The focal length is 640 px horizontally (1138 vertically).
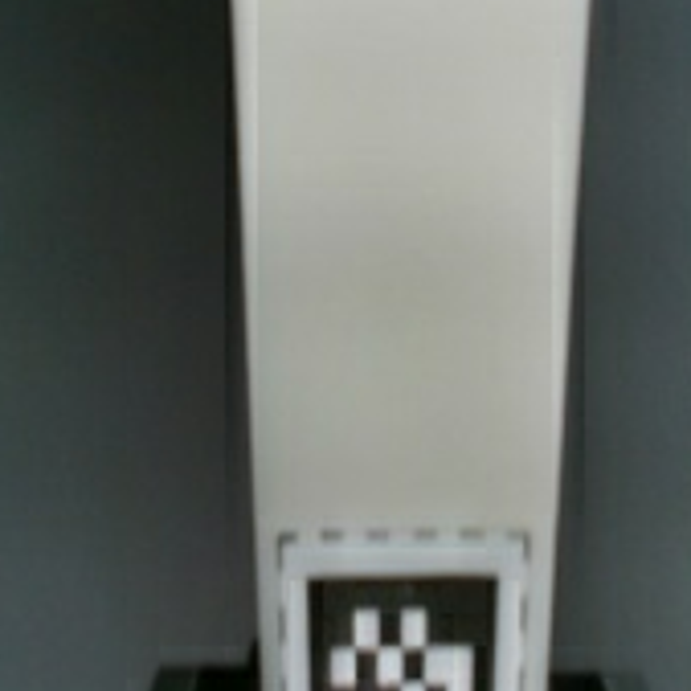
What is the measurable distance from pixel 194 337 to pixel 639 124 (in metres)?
0.078

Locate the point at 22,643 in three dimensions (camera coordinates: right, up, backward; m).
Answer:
(-0.062, -0.032, -0.125)

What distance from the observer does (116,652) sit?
124mm

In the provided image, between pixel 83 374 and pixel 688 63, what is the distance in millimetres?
106

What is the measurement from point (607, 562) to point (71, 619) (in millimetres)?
100

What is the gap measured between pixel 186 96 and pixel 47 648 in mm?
65

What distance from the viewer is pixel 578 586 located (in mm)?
118

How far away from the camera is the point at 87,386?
117 millimetres

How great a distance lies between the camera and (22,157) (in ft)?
0.373

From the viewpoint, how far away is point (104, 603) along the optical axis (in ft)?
0.401

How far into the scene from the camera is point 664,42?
10.4 cm

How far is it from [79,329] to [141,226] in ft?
0.051

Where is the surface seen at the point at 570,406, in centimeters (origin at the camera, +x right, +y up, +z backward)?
(4.0, -0.6, -11.4)

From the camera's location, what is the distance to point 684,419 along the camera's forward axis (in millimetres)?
113

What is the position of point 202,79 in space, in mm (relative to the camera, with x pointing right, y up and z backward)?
(-24, 25, -111)

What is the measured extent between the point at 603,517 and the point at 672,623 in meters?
0.019

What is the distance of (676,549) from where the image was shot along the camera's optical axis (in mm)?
117

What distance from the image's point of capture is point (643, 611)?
11.9cm
